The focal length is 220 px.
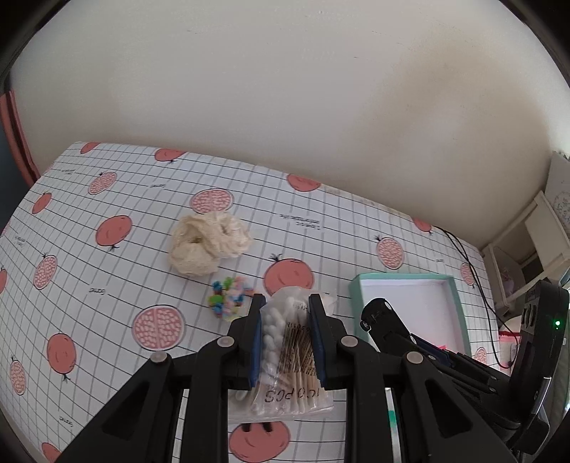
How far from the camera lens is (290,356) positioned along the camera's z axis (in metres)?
0.099

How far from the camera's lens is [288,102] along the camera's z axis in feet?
1.102

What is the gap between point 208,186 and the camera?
353 mm

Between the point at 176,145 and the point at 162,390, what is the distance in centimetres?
50.1

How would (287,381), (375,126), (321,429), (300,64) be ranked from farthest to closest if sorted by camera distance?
(375,126) → (300,64) → (321,429) → (287,381)

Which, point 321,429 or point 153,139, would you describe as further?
point 153,139

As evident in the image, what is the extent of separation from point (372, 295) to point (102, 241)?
0.423m

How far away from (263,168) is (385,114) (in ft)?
0.850

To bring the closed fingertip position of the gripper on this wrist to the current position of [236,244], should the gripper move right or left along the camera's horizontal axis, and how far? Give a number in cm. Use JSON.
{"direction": "left", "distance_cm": 5.7}

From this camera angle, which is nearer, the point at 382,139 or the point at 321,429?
the point at 321,429

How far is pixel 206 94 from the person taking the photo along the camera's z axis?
32.8 centimetres

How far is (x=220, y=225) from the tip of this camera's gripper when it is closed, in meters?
0.185

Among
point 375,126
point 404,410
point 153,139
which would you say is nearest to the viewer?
point 404,410

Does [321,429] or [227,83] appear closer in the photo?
[321,429]

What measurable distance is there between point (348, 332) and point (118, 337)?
0.981ft

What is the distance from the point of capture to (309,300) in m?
0.118

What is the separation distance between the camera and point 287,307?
116mm

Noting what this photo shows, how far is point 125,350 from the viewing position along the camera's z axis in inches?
7.51

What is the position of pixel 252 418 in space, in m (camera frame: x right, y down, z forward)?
(-0.015, 0.084, 0.082)

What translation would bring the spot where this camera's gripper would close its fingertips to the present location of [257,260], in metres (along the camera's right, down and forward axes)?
(-0.033, -0.016, 0.167)

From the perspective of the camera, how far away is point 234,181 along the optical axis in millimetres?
370

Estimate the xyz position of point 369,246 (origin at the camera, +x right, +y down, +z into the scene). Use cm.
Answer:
(14.9, 0.1, 35.3)

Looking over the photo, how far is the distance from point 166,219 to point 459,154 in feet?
1.920

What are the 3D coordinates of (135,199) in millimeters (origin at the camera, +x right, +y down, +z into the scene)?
(-251, -81, 308)

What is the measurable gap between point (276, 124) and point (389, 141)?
0.737 feet

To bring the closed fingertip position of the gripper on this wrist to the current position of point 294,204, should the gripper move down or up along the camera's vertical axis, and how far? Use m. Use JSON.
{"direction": "up", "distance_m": 0.105}

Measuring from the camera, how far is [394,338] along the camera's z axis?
16.3 centimetres
